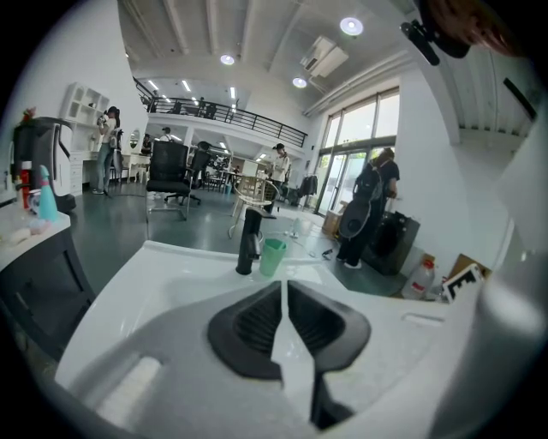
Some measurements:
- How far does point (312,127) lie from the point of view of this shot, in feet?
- 16.2 ft
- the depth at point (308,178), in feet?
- 14.3 ft
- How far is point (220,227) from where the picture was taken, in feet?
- 5.2 ft
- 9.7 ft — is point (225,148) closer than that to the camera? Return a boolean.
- false
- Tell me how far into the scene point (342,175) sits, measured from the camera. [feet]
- 11.9 ft
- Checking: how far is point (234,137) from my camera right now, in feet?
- 15.3 ft
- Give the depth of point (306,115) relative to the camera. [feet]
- 16.2 ft
